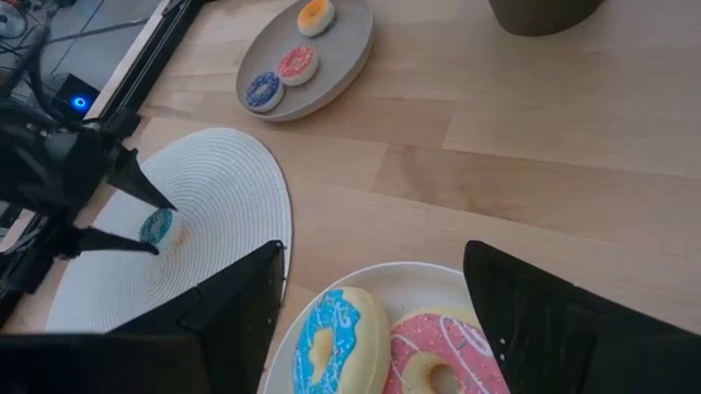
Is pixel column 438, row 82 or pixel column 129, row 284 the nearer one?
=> Pixel column 438, row 82.
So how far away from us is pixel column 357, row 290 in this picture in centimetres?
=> Approx. 22.4 cm.
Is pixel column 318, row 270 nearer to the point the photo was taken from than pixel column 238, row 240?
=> Yes.
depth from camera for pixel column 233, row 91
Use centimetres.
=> Approx. 47.3 cm.
